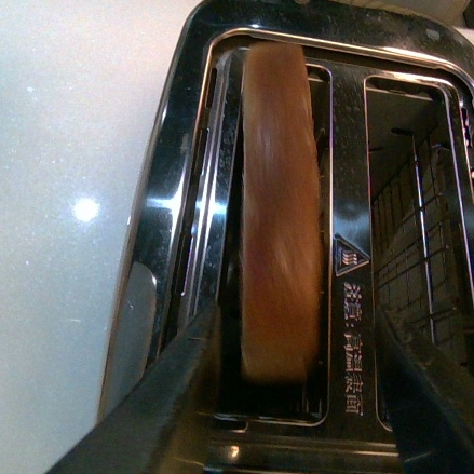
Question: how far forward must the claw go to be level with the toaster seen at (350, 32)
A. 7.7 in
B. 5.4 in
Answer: B

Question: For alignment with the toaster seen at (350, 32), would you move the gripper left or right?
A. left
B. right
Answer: B

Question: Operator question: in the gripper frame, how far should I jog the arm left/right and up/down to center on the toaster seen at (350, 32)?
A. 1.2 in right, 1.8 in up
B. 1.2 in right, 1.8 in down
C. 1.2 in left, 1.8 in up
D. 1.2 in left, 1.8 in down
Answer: A

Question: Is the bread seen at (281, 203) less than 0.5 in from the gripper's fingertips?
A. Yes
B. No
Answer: B

